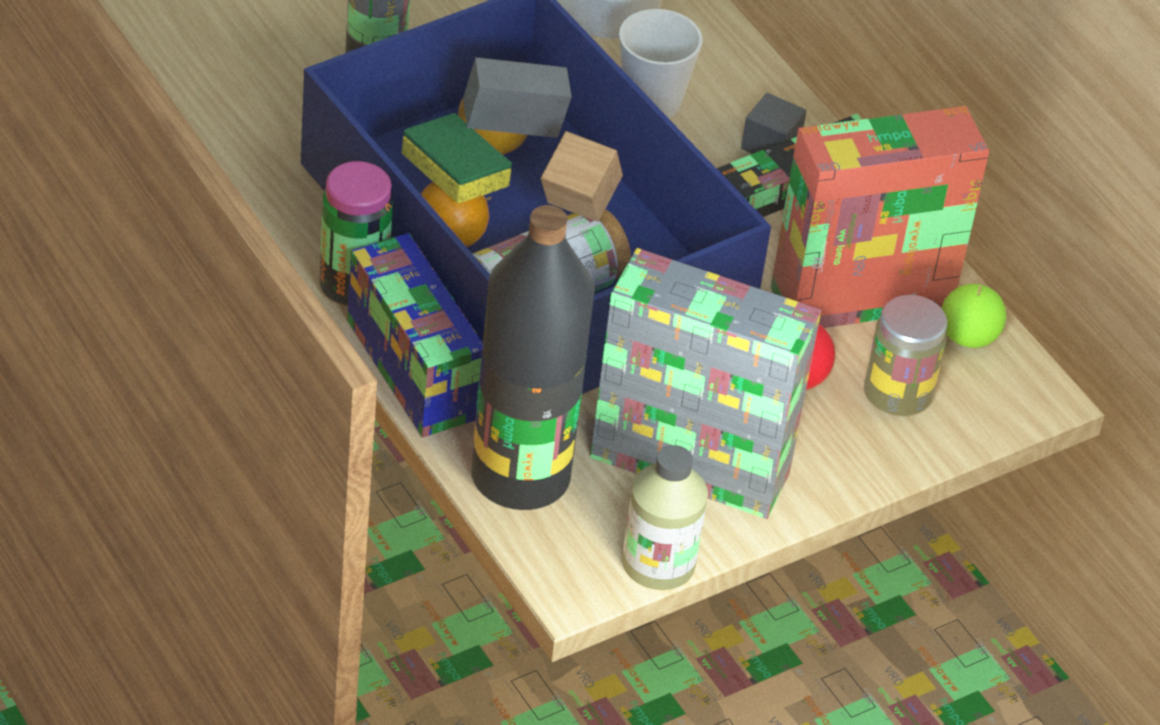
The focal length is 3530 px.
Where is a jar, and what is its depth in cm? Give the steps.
Location: (905, 355)
Opposite edges: (893, 414), (919, 296)
Span in the image = √((919 − 893)² + (414 − 296)²) = 121 px
True span ≈ 11.1 cm
Depth = focal length × true span / span in the image = 3530 × 11.1 / 121 = 323.8 cm
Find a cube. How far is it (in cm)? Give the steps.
Location: (771, 123)
Opposite edges: (762, 149), (784, 99)
Span in the image = √((784 − 762)² + (149 − 99)²) = 55 px
True span ≈ 5.3 cm
Depth = focal length × true span / span in the image = 3530 × 5.3 / 55 = 340.2 cm
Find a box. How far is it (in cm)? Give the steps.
Location: (415, 333)
Opposite edges: (360, 247), (471, 420)
Span in the image = √((471 − 360)² + (420 − 247)²) = 206 px
True span ≈ 18.3 cm
Depth = focal length × true span / span in the image = 3530 × 18.3 / 206 = 313.6 cm
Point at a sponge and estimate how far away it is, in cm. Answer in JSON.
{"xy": [456, 158], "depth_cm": 321.7}
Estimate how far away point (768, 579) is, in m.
3.958
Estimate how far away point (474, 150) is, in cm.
322.9
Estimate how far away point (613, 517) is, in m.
3.064
